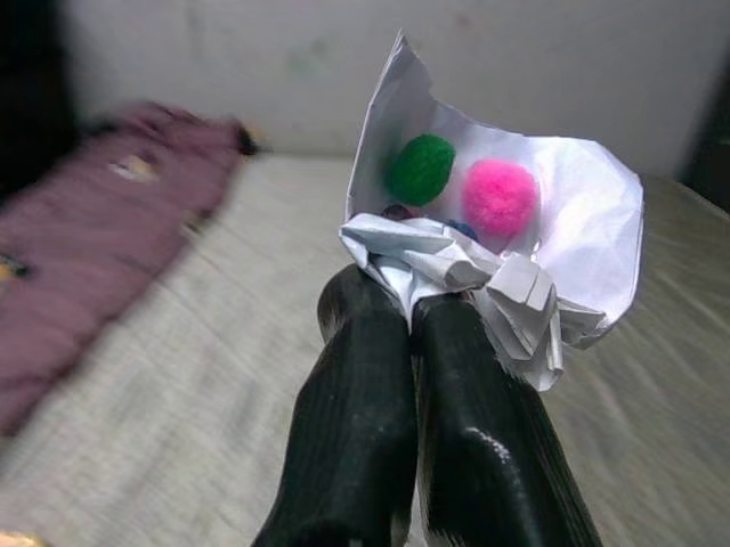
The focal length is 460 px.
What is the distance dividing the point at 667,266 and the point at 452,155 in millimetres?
1005

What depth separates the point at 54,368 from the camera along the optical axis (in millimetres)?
591

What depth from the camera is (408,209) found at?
127 mm

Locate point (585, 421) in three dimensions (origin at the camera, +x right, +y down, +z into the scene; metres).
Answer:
(0.282, 0.196, 0.590)

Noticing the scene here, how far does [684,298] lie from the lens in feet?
2.779

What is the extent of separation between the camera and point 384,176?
0.388 feet

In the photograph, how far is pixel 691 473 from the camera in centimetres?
53.3

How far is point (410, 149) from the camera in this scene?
0.123m

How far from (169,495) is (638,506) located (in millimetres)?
496

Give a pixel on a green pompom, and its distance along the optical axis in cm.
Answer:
[420,168], 12.2 cm

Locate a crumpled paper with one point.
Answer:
(509, 256)

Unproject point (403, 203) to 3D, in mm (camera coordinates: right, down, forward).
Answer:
(10, -17, 126)

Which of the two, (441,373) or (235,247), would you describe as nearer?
(441,373)

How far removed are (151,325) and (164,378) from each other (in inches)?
4.87

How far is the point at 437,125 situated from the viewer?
13.4 cm

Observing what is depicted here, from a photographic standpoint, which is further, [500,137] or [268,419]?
[268,419]

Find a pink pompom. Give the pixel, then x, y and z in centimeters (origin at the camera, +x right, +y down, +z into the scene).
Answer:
[500,195], at (3.8, -2.0, 13.1)

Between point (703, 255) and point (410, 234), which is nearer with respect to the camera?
point (410, 234)

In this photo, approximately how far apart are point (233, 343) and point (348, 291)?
25.10 inches

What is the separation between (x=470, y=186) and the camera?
0.135 metres
